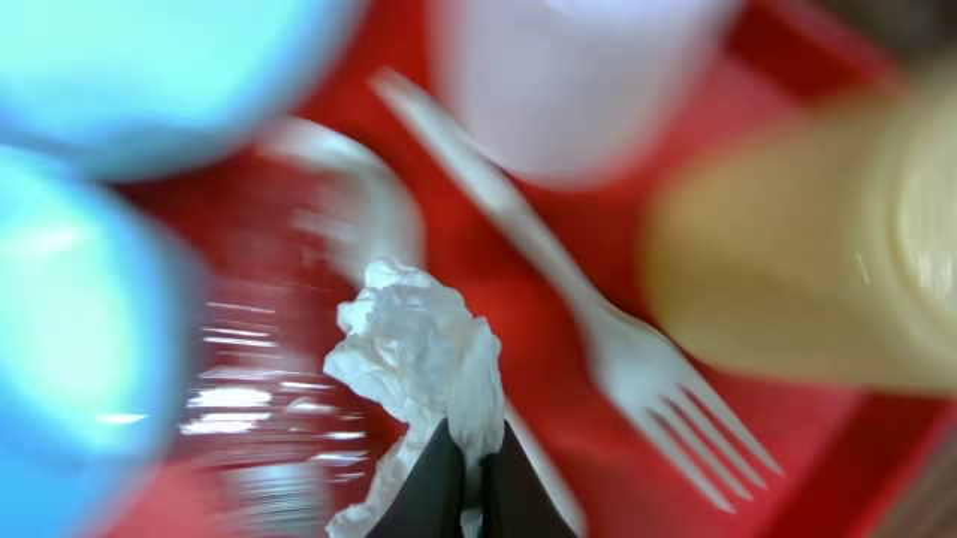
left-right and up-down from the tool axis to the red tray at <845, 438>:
right: 12cm / down: 4cm
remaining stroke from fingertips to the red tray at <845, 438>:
4cm
